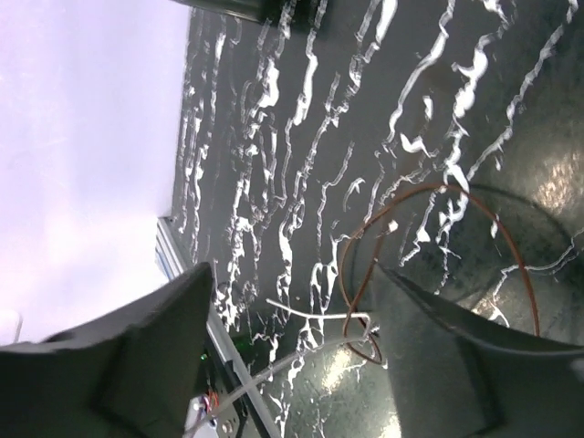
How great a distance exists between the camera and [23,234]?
0.567m

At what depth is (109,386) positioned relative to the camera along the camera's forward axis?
0.064 m

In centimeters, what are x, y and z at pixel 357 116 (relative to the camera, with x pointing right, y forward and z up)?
(3.9, 22.8, 6.8)

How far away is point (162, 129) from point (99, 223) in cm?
20.4

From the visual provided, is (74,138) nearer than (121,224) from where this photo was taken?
Yes

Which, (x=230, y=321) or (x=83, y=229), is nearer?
(x=230, y=321)

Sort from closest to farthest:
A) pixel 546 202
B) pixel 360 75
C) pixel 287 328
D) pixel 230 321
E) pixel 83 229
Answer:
pixel 546 202, pixel 360 75, pixel 287 328, pixel 230 321, pixel 83 229

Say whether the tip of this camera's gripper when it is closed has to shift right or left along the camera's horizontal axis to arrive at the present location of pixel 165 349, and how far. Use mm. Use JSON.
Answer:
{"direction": "left", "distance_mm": 31}

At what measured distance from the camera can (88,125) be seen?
1.730 feet

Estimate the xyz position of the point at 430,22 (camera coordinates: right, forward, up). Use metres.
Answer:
(0.068, 0.180, 0.102)

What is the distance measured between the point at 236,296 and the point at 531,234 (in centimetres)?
31.8

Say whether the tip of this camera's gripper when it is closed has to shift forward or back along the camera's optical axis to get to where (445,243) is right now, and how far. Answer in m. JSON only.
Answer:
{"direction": "forward", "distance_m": 0.034}

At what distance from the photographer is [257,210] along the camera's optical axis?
34.8cm

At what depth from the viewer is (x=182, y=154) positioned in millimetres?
527

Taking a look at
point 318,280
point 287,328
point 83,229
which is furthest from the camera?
point 83,229

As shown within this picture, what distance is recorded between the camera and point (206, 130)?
1.445ft

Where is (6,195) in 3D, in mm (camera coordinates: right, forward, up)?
(-430, 526, 41)

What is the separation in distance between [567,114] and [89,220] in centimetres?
66.2

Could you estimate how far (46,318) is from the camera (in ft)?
2.216

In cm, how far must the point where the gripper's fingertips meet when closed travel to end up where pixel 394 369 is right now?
5.7

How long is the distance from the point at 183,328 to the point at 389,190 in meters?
0.148

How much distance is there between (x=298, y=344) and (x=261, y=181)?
152mm

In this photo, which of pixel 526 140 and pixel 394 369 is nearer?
pixel 394 369

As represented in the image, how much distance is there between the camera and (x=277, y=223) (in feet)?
1.047

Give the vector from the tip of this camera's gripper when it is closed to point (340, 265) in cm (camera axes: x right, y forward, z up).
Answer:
(3.4, 10.4, -1.1)

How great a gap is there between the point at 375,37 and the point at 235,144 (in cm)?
20.2

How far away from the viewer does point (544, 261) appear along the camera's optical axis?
0.146 m
